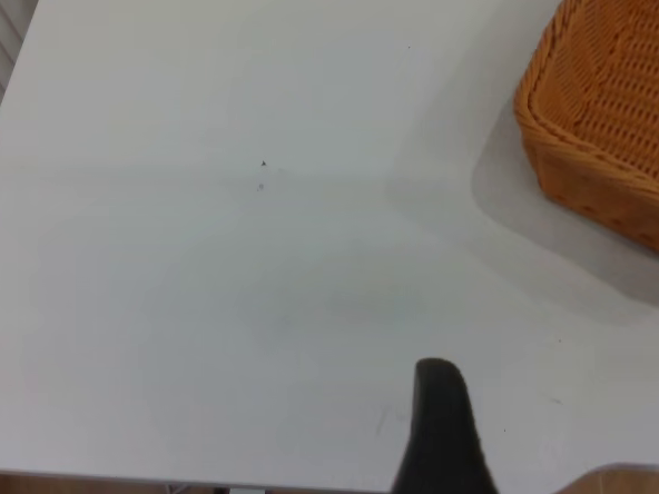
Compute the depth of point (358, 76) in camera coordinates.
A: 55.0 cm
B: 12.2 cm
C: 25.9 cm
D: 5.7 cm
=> A
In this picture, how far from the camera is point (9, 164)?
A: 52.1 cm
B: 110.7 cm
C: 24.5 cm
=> A
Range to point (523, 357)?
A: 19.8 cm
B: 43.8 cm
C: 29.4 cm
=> B
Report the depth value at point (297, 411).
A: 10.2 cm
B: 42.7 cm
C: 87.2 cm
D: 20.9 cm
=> B
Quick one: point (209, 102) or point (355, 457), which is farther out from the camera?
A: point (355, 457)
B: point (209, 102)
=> B
